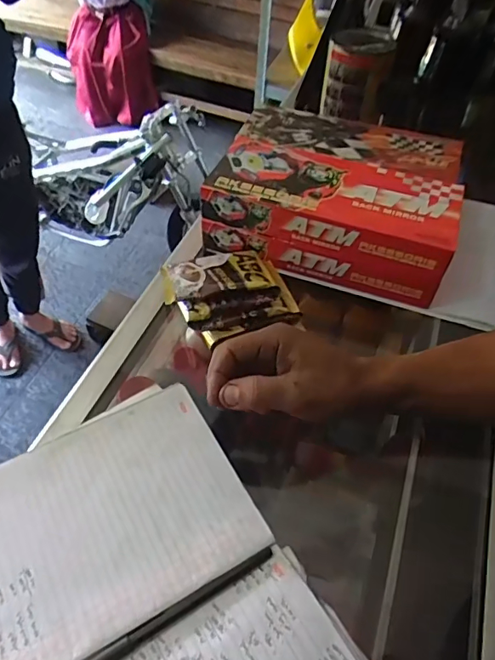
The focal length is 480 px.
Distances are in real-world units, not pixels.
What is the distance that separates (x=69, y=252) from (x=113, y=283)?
0.236 meters

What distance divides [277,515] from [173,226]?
42.41 inches

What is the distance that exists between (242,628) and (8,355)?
154.5 centimetres

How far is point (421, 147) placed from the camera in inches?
22.20

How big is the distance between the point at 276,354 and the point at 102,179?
4.533 ft

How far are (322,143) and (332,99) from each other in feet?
0.378

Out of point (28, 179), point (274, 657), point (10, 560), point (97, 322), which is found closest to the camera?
point (274, 657)

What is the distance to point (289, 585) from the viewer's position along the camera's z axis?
32.9cm

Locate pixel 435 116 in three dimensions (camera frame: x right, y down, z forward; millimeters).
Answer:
(356, -403, 913)

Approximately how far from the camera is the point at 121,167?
1.508 metres

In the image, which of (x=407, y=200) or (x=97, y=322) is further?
(x=97, y=322)

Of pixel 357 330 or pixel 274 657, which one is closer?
pixel 274 657

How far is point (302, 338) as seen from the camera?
0.373m

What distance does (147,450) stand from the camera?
39.6 cm

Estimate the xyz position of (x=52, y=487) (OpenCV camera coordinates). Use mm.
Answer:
(-152, 123, 378)

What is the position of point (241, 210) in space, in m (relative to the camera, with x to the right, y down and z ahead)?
(-0.007, -0.125, 0.505)

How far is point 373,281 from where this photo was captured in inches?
20.02

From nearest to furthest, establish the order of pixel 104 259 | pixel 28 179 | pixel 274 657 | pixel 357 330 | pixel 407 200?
pixel 274 657
pixel 407 200
pixel 357 330
pixel 28 179
pixel 104 259

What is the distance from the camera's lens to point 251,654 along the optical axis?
0.301 meters

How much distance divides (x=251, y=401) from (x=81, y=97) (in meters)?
2.678

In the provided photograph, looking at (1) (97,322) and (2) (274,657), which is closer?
(2) (274,657)

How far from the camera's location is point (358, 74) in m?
0.618

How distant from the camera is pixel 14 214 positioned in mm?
1356
